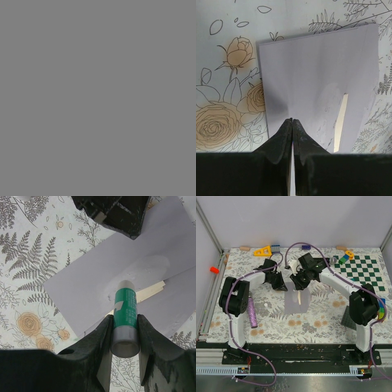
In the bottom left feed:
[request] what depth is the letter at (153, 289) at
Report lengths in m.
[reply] 0.238 m, roughly.
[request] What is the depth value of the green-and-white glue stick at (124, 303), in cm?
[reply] I'd say 13.9 cm.
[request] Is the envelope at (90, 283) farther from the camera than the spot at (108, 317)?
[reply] yes
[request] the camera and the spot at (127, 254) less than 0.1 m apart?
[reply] no
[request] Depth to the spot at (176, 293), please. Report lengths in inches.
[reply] Approximately 9.1 in.
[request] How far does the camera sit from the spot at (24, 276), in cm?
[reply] Roughly 28.2 cm from the viewpoint.
